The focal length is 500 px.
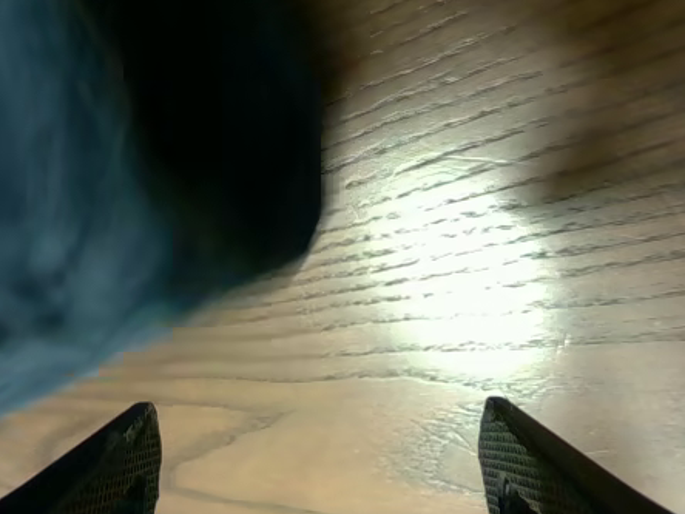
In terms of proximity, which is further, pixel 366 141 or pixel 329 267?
pixel 329 267

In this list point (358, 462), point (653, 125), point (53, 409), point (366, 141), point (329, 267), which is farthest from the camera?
point (53, 409)

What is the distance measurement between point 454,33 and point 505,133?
0.024 meters

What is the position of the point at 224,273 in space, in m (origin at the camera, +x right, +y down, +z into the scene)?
(-0.036, 0.005, 0.152)

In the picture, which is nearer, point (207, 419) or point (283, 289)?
point (283, 289)

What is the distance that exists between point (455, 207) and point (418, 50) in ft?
0.124

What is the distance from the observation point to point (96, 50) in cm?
12.2

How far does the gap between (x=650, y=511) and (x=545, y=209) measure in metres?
0.072

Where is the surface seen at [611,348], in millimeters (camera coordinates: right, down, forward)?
(69, 23, 131)

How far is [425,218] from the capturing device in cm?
12.9

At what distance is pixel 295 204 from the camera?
13.4 cm

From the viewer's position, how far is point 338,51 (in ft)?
0.374

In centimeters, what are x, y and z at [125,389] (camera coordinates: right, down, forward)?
(-9.6, 5.9, 21.6)

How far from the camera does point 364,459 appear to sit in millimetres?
186

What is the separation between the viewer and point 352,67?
4.51 inches

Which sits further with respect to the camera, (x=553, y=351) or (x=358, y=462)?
(x=358, y=462)

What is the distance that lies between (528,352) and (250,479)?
141 mm

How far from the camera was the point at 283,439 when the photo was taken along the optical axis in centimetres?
19.6

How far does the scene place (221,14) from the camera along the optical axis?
4.47 inches

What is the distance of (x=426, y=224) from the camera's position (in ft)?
0.424

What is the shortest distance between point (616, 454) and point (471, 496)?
53mm

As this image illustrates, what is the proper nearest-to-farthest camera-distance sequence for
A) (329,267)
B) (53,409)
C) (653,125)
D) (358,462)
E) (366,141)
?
(653,125) < (366,141) < (329,267) < (358,462) < (53,409)
